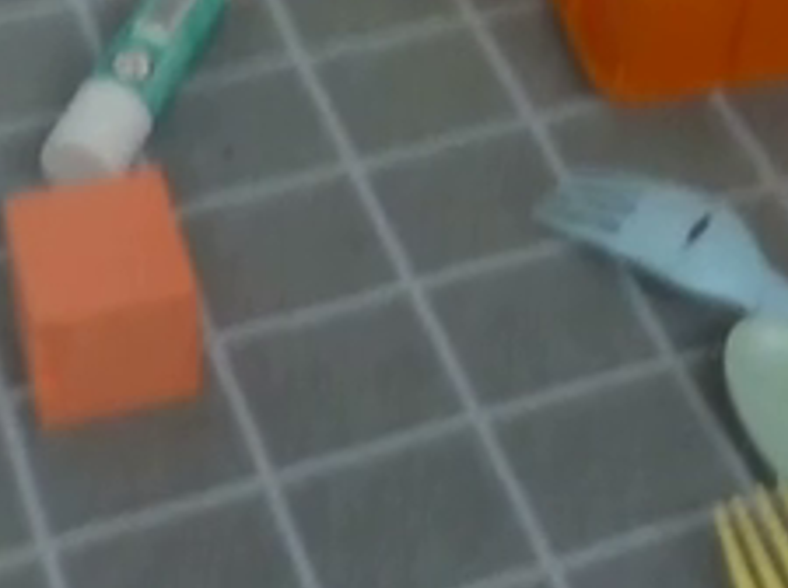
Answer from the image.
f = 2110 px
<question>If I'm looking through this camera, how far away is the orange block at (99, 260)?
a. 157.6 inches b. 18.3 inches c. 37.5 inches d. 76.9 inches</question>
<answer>b.</answer>
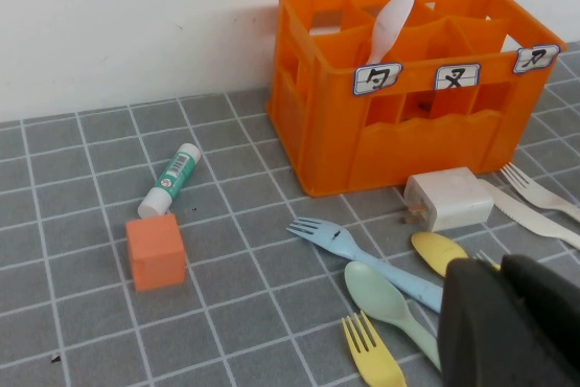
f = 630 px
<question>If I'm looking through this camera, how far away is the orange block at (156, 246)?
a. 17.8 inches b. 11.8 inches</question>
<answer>a.</answer>
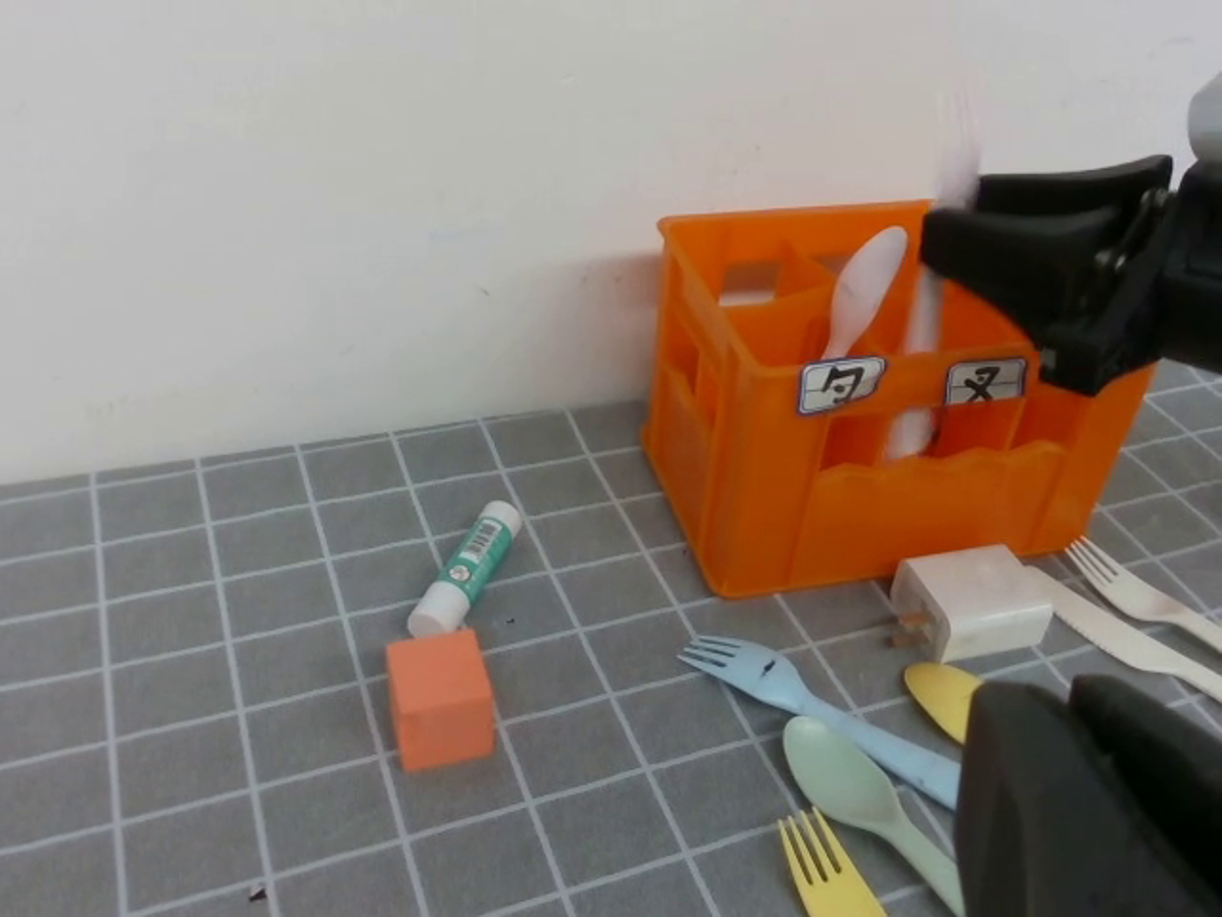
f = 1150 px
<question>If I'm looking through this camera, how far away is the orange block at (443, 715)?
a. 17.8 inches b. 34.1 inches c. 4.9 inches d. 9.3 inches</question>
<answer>a.</answer>
